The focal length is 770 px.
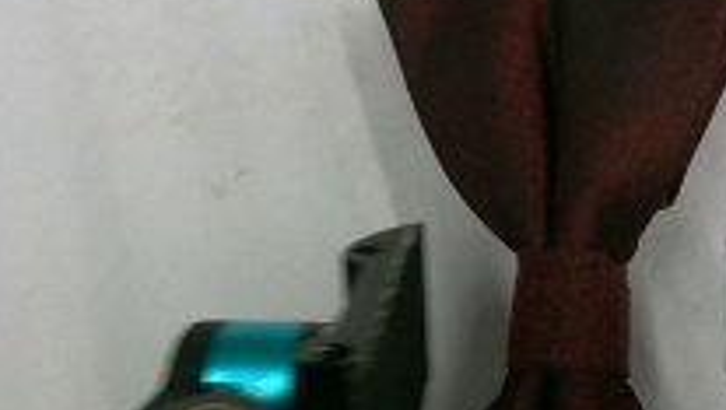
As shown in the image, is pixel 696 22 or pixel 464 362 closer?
pixel 696 22

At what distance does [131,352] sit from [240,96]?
4.6 centimetres

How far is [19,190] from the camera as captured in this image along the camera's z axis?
0.142 m

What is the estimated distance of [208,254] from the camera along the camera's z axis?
0.131 meters

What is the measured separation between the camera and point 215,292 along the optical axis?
0.425 ft

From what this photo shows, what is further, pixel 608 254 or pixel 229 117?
pixel 229 117

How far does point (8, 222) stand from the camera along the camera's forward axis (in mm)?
141

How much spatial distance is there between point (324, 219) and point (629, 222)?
5.5 cm

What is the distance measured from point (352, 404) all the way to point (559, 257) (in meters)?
0.033

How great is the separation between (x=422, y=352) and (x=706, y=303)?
49 millimetres

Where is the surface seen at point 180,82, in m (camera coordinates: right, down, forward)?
(-0.030, -0.021, 0.140)

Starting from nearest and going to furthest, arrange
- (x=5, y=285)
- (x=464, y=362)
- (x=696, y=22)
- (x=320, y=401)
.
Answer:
(x=320, y=401) → (x=696, y=22) → (x=464, y=362) → (x=5, y=285)

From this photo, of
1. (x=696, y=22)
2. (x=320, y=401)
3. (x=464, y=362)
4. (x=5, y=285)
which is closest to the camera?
(x=320, y=401)

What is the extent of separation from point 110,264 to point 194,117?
0.092 ft

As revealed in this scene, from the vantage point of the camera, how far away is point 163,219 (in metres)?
0.135

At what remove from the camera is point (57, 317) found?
5.30 inches

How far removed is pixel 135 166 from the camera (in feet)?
0.453

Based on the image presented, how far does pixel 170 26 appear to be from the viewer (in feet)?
0.470

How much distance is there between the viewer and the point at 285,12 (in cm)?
13.9

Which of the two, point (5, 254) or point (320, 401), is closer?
point (320, 401)

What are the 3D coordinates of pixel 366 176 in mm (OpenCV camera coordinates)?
(1, -4, 129)

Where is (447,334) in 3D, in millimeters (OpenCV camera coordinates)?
(13, 21, 119)
